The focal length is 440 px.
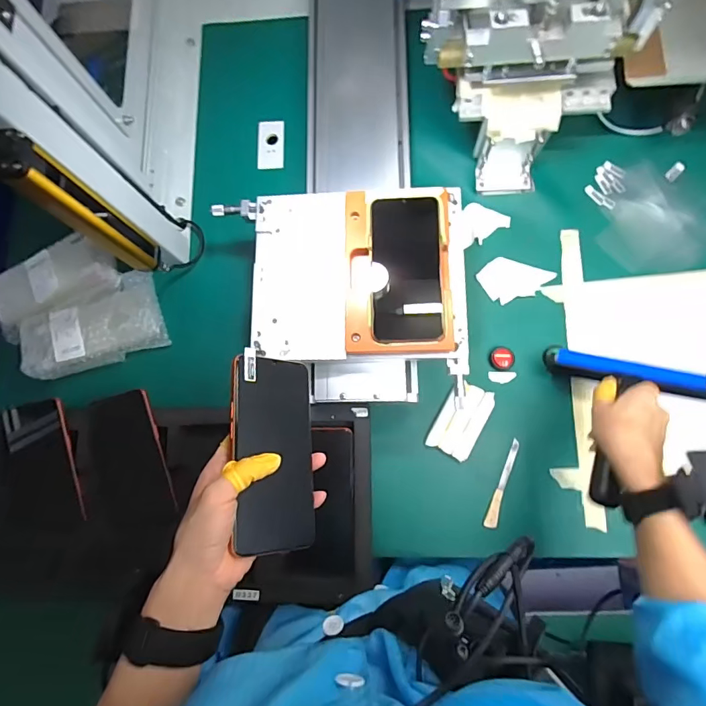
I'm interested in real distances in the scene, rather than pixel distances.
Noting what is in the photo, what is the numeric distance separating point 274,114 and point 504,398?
0.526 metres

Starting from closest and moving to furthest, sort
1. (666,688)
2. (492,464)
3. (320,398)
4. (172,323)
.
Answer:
(666,688)
(320,398)
(492,464)
(172,323)

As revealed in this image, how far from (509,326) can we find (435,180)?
23.2cm

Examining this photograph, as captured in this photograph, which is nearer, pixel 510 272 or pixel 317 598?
pixel 317 598

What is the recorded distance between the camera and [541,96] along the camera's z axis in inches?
19.71

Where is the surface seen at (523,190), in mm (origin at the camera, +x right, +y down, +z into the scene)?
(236, -224, 602)

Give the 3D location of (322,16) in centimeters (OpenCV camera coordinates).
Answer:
(-4.0, -44.0, 57.0)

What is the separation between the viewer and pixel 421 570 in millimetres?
524

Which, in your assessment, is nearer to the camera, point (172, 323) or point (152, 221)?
point (152, 221)

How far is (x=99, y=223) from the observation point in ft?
1.336

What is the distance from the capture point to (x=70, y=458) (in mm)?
525

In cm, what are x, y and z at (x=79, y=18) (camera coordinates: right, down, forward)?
(-44.0, -53.8, 70.2)

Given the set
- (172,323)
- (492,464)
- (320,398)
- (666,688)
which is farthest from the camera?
(172,323)

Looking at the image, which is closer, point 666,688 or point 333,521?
point 666,688

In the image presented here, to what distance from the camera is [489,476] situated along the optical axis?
1.807 feet

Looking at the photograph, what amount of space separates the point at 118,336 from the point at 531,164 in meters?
0.606

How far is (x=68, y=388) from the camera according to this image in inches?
23.15

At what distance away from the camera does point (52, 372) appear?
581 millimetres

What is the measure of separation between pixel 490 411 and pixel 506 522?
13.8 centimetres

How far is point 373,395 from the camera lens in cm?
49.5

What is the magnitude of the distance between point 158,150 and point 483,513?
2.097ft

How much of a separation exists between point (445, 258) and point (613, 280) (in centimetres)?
26.2

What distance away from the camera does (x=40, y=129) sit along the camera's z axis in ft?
1.213
